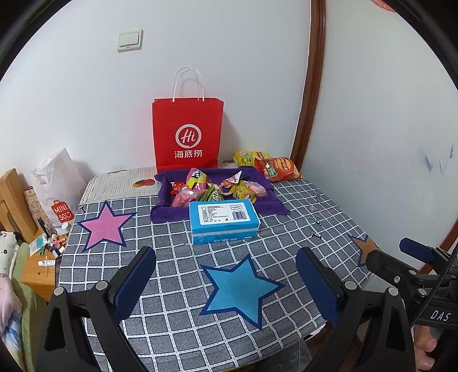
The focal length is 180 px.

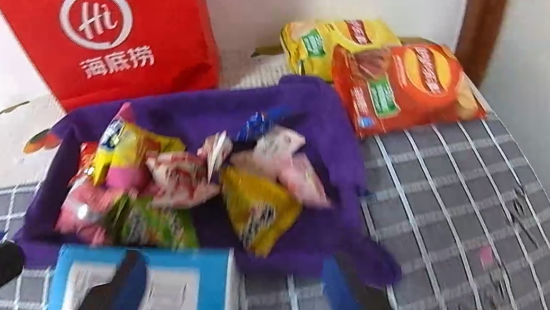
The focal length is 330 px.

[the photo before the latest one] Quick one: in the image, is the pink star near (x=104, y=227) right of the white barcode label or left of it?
left
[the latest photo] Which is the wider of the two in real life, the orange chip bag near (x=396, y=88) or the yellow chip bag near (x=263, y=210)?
the orange chip bag
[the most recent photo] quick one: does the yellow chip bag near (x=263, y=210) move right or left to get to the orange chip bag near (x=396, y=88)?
right
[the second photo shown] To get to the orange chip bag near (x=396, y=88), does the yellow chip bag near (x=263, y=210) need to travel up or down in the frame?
up
